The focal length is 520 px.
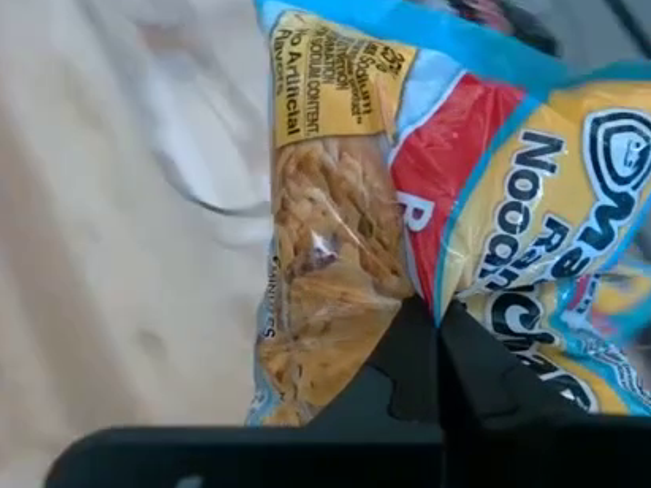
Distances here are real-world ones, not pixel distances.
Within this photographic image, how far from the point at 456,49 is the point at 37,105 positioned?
1.029ft

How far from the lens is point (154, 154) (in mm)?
345

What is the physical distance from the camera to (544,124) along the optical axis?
10.2cm

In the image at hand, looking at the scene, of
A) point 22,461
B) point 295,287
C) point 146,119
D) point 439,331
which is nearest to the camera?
point 439,331

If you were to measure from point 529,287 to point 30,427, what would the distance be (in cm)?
28.7

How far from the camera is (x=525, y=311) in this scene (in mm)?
110

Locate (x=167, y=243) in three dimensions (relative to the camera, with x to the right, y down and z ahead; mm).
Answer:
(-98, -1, 331)

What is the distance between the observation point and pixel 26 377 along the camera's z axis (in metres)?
0.30

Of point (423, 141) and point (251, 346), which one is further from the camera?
point (251, 346)

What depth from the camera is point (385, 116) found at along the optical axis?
10.7cm

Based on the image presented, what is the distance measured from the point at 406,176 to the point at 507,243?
0.03 metres

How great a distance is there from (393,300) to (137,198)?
0.881ft

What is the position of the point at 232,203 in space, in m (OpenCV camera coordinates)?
(-0.061, -0.027, 0.345)

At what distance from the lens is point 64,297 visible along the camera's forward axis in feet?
1.02

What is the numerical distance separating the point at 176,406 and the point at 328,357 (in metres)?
0.23

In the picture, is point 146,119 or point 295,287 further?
point 146,119

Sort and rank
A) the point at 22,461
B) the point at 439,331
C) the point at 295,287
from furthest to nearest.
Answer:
the point at 22,461, the point at 295,287, the point at 439,331

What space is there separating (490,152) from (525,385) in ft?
0.17

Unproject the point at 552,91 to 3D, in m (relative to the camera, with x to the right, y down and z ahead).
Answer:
(0.049, -0.033, 0.105)

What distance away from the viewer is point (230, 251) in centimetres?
33.7

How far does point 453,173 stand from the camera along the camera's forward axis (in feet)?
0.34

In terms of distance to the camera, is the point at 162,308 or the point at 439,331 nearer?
the point at 439,331

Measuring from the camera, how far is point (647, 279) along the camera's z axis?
30.7 cm
